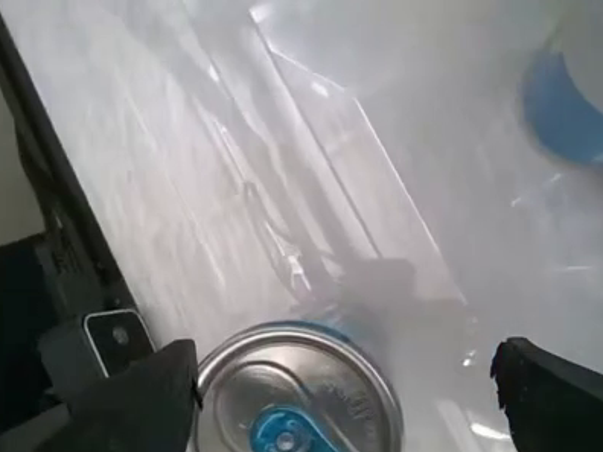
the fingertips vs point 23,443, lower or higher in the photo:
higher
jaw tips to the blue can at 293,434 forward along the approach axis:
1.3 cm
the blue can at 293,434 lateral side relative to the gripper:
left
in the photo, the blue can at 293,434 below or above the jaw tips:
below
